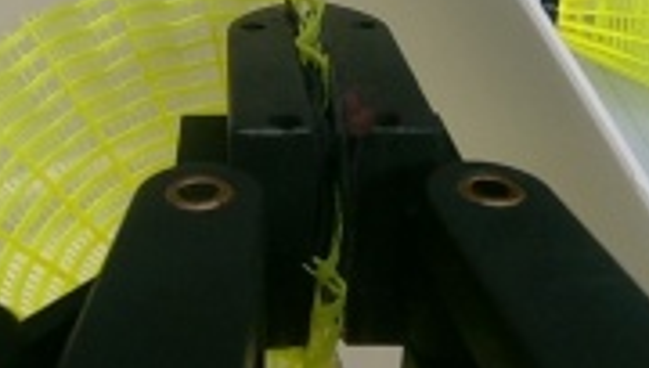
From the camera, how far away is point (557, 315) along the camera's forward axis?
0.06m

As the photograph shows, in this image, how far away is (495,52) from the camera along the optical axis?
4.29 inches

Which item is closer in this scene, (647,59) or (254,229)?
(254,229)

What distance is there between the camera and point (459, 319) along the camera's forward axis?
0.238ft

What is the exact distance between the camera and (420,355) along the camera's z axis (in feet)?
0.29

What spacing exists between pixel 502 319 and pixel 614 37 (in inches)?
8.40

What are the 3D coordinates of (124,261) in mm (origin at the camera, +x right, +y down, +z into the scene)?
(-18, 7, 68)

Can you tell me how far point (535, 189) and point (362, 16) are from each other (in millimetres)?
47

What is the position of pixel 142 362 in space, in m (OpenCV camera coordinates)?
(-0.013, 0.013, 0.058)

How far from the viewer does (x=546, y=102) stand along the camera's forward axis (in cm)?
10.4

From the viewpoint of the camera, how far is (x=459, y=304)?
0.237ft

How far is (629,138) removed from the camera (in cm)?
27.8

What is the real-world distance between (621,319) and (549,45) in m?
0.04

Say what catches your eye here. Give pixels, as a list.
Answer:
- yellow shuttlecock (37, 160)

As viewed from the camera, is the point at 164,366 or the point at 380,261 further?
the point at 380,261

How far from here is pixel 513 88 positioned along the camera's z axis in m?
0.11

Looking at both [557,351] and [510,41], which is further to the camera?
[510,41]
